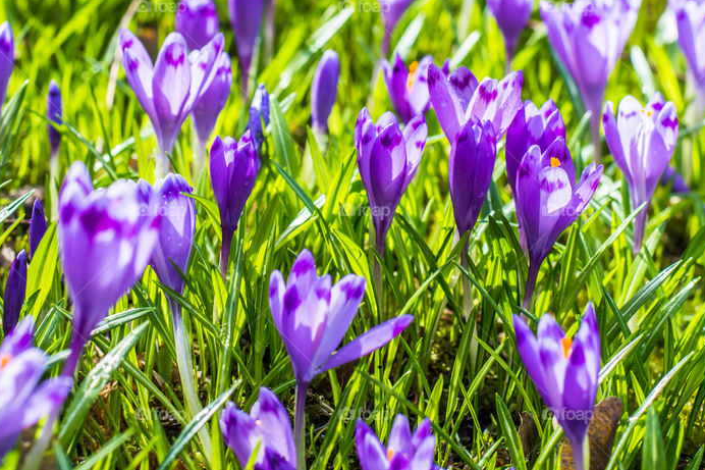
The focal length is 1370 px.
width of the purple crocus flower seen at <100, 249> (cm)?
3.7 centimetres
